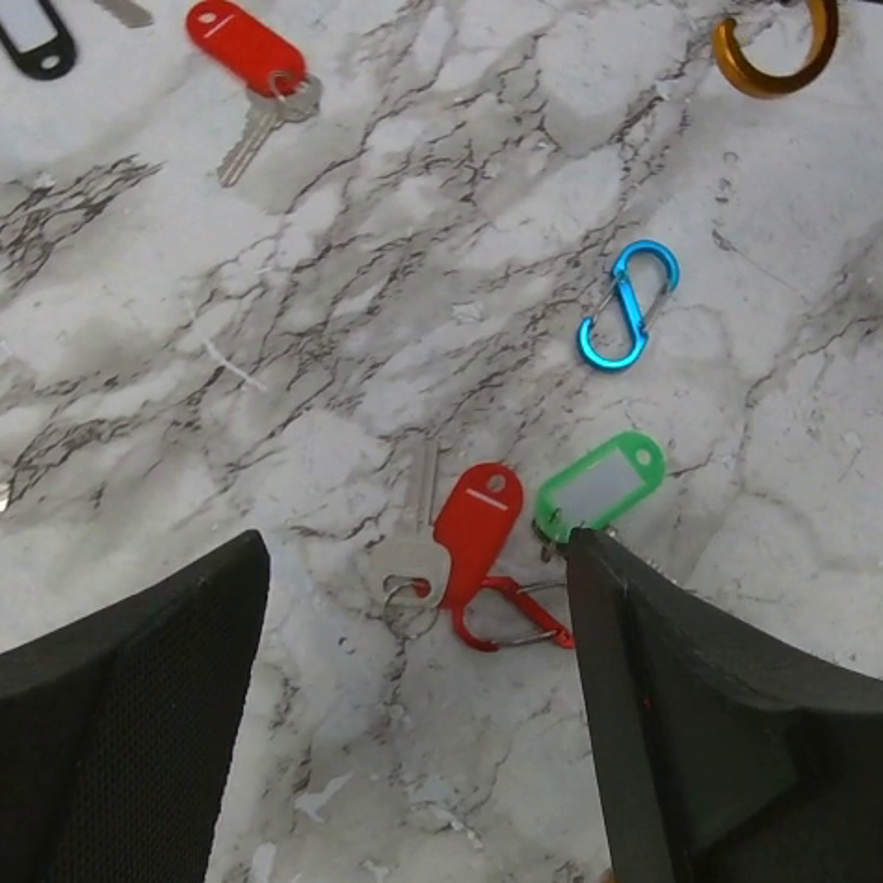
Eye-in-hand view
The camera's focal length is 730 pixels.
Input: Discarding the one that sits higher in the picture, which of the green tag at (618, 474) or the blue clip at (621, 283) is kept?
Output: the green tag
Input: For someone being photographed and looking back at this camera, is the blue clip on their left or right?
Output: left
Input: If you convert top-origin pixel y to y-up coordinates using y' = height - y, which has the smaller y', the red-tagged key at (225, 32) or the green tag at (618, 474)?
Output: the green tag
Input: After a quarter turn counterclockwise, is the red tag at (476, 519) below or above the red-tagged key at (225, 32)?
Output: above
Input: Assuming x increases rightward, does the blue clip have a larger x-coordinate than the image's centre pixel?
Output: yes
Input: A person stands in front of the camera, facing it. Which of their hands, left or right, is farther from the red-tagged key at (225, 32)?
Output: left
